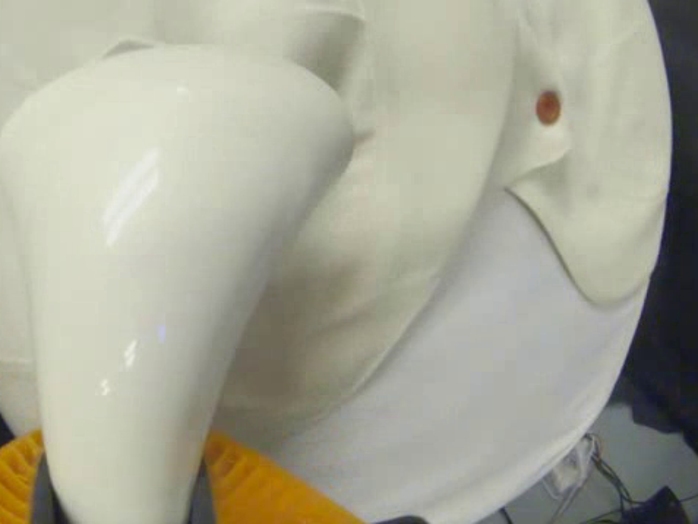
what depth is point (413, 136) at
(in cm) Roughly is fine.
About 17 centimetres.
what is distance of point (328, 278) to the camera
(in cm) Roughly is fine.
About 18 centimetres.
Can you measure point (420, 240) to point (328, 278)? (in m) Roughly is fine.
About 0.04 metres.
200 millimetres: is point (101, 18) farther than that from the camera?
No.
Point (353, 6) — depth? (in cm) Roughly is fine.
About 15 centimetres.
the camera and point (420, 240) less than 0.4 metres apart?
Yes.
